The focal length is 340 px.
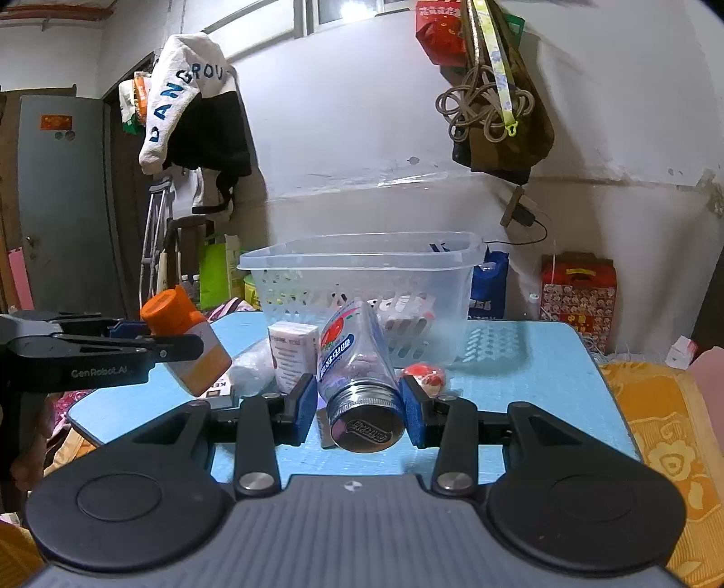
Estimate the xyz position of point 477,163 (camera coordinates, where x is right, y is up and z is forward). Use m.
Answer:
(0.308, 0.360, 0.787)

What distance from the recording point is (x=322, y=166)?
1175 mm

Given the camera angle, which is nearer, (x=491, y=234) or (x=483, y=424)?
(x=483, y=424)

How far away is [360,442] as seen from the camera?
0.12 metres

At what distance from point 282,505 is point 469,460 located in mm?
39

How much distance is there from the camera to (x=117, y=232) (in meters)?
2.05

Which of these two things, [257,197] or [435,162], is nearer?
[435,162]

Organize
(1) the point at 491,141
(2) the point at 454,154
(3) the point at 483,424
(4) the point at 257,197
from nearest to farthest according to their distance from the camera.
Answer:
1. (3) the point at 483,424
2. (1) the point at 491,141
3. (2) the point at 454,154
4. (4) the point at 257,197

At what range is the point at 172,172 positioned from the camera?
1.52 metres

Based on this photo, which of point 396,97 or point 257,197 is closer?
point 396,97

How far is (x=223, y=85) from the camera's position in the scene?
1.15m

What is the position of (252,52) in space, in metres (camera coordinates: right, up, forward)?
(-0.467, 1.099, 1.128)

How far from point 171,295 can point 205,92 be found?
1288mm

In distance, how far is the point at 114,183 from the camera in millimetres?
1942

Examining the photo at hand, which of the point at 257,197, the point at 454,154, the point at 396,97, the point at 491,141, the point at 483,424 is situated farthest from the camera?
the point at 257,197

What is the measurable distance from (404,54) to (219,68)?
80.1cm

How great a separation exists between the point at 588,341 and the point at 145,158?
1602 mm

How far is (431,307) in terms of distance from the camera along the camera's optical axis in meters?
0.33

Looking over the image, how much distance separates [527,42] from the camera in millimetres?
745

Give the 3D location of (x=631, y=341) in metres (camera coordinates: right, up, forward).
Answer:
(0.948, -0.134, 0.886)

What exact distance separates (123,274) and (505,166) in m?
2.56

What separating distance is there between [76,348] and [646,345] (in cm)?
138.0

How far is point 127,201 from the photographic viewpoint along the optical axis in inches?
76.04
